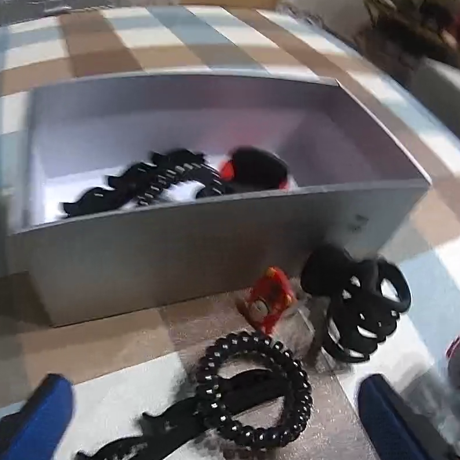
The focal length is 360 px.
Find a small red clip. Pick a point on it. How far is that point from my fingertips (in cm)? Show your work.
Where the fingertips would meet: pixel (214, 374), depth ~ 13.1 cm
Small red clip: pixel (269, 300), depth ~ 15.4 cm
Forward = object depth - fingertip depth = 15.4 - 13.1 = 2.3 cm
Right of the fingertips ~ 2.4 cm
Down from the fingertips ~ -2.6 cm
Total distance = sqrt(forward**2 + right**2 + down**2) = sqrt(2.3**2 + 2.4**2 + (-2.6)**2) = 4.2 cm
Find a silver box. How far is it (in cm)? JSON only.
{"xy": [215, 244], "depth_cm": 13.2}
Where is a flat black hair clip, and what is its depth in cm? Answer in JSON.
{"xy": [150, 442], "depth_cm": 11.9}
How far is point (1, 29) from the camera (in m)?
0.320
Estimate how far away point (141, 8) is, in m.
0.394
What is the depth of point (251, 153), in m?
0.161
